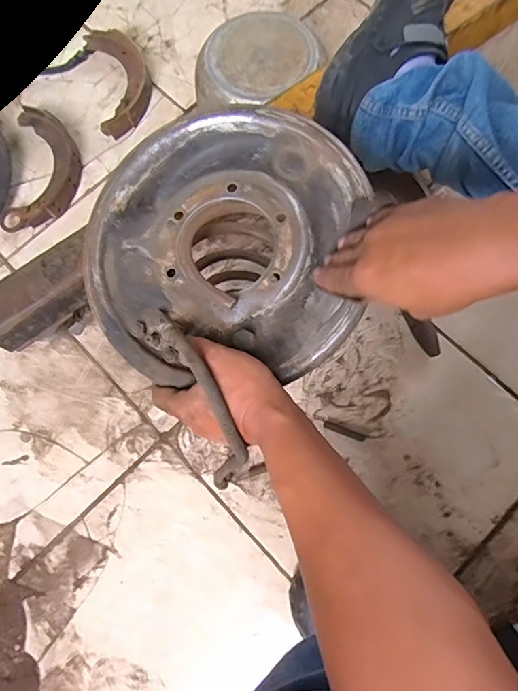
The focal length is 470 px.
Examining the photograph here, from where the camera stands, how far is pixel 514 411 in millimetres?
669

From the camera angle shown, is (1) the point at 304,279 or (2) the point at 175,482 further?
(2) the point at 175,482

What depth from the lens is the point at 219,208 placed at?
1.435 feet

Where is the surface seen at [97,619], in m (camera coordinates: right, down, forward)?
(-0.215, 0.364, 0.624)

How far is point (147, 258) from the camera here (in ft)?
1.46

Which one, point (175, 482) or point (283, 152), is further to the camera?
point (175, 482)

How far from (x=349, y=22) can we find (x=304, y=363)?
2.541ft

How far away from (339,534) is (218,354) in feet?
0.54

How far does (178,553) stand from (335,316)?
429 mm

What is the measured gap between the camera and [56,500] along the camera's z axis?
668 mm

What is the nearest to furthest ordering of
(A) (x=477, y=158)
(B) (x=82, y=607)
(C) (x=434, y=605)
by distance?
(C) (x=434, y=605)
(A) (x=477, y=158)
(B) (x=82, y=607)

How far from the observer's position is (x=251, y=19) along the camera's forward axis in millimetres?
714

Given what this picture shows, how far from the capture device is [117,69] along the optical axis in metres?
0.83

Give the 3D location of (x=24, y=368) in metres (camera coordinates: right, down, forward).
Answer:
(-0.359, 0.036, 0.717)

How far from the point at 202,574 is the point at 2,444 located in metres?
0.35

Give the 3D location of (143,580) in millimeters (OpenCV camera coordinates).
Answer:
(-155, 317, 634)

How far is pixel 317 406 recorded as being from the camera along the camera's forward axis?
0.69 meters

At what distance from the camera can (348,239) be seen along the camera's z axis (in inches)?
15.42

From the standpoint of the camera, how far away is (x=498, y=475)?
0.65 metres

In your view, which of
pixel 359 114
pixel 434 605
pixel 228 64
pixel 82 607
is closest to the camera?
pixel 434 605

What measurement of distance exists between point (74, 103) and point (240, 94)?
0.35m

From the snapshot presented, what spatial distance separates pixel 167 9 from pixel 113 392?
0.73m

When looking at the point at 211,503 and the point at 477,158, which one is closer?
the point at 477,158
